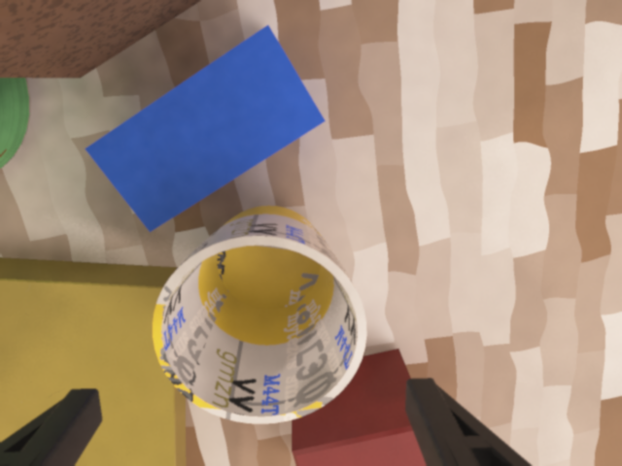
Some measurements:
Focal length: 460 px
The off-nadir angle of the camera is 18°.
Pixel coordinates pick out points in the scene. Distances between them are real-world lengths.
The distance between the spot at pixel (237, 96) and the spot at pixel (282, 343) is 89 mm.
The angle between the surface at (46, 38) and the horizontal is 90°.
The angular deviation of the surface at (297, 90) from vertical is 90°.
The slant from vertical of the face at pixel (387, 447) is 90°.
